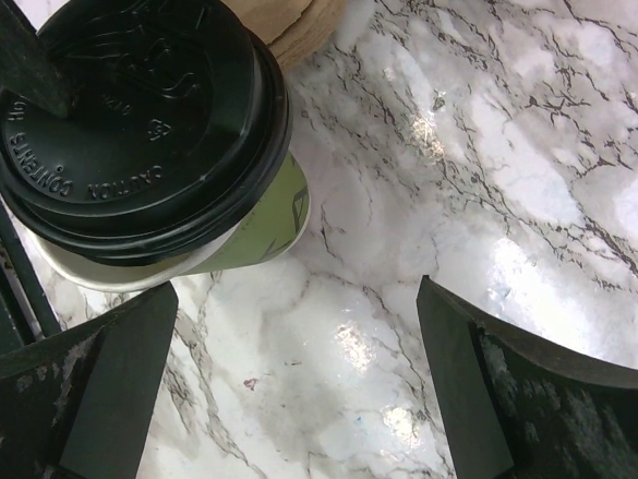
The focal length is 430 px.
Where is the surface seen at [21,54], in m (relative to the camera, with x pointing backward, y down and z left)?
(-0.096, -0.042, 0.068)

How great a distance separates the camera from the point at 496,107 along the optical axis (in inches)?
8.18

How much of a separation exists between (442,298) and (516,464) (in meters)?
0.053

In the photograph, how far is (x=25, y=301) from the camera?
0.301 meters

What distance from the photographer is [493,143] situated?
209 millimetres

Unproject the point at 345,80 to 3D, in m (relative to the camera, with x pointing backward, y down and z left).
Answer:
(-0.227, -0.085, -0.014)

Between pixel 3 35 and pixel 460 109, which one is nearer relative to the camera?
pixel 3 35

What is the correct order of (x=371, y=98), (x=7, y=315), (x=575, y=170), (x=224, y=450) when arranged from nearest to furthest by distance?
(x=575, y=170) < (x=371, y=98) < (x=224, y=450) < (x=7, y=315)

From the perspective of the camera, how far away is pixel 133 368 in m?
0.114

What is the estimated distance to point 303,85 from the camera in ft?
0.766

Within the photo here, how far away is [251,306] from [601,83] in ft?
0.679

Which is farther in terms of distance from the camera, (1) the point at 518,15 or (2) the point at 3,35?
(1) the point at 518,15

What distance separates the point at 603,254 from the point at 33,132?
22.8 cm

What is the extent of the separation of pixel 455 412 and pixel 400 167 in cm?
13.5

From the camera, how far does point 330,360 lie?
23.4 cm

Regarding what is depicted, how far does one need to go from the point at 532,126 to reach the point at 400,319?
11.4cm

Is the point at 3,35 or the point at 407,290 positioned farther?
the point at 407,290

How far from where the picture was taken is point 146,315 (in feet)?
0.403

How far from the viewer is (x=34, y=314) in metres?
0.298

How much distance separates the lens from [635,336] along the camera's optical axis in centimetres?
19.5

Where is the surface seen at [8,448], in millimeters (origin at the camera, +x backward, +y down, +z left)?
(-68, 34, 50)

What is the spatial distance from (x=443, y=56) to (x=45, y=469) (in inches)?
8.73

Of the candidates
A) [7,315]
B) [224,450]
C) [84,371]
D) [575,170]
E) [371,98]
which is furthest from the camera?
[7,315]
